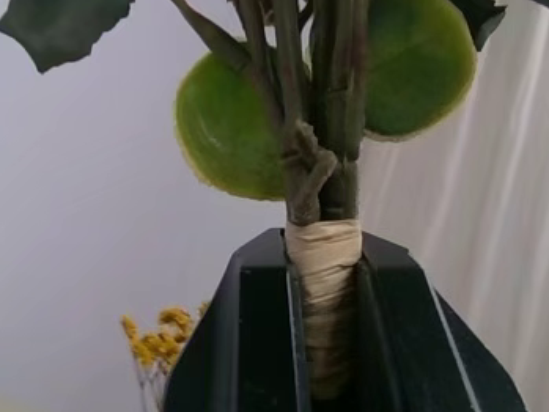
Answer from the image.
1. From this vantage point, how far off is the point at [460, 343], in inches?
2.7 in
2. The point at [287, 290] is how far from the camera, in inches?
3.0 in
3. Find the distance between the point at [409, 279] and the camera. Answer in inches.
3.1 in
4. distance camera the point at [76, 0]
Answer in inches.
4.3 in
5. how far away is the point at [354, 99] from the point at [409, 279]
Answer in inches.
1.0 in
6. how far is the point at [76, 0] from the point at [350, 274] in real life
Answer in inches.
2.7 in
7. i need the depth for the point at [350, 274]
Answer in inches.
3.3 in
